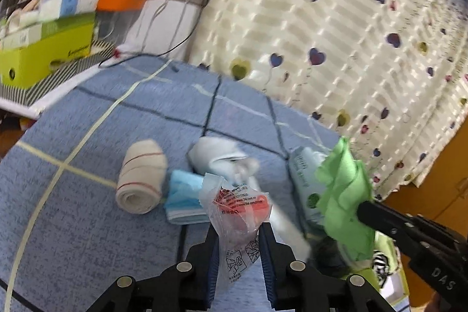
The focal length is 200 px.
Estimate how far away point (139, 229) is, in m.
0.17
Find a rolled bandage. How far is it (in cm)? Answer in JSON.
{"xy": [141, 176], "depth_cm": 16.7}
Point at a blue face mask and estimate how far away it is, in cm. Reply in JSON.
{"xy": [184, 200], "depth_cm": 19.2}
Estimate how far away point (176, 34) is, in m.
0.52
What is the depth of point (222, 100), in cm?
43.2
